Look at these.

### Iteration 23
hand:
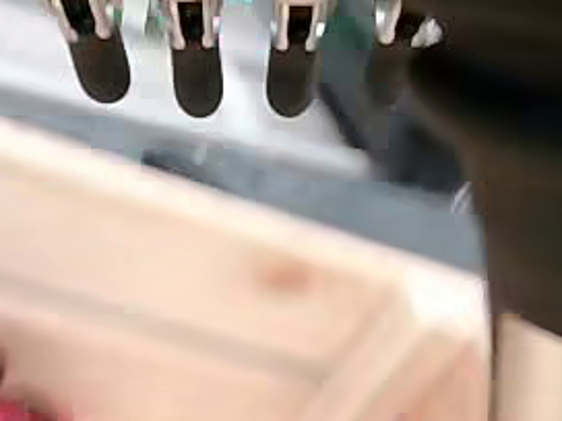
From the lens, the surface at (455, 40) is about 0.057 m away.
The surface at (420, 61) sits 0.062 m from the camera.

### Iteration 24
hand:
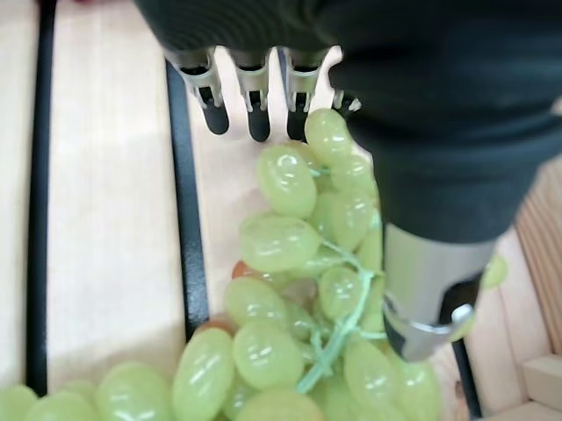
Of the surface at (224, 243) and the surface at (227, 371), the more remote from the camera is the surface at (224, 243).
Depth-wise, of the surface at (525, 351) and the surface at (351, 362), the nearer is the surface at (351, 362).
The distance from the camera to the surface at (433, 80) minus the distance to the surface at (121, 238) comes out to -0.106 m.

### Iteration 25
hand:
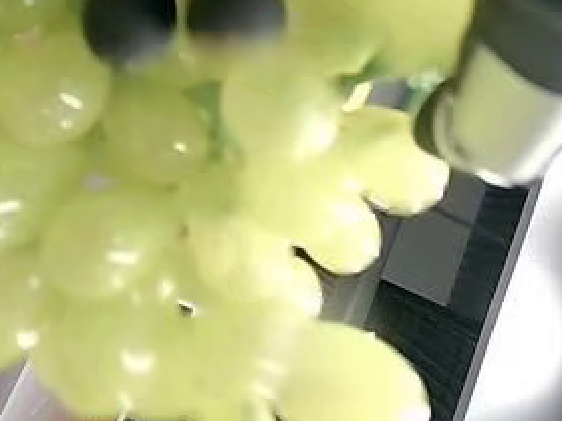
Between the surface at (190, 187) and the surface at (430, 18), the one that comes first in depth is the surface at (430, 18).
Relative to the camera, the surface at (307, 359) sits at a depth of 0.144 m.
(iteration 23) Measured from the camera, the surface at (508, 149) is 0.053 m away.
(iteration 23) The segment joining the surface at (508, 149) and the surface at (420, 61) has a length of 0.013 m.
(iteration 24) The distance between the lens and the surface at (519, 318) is 0.158 m.
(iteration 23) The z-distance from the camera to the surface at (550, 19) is 0.049 m.
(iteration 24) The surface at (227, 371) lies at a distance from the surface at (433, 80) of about 0.115 m.
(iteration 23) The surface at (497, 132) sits 0.054 m from the camera.
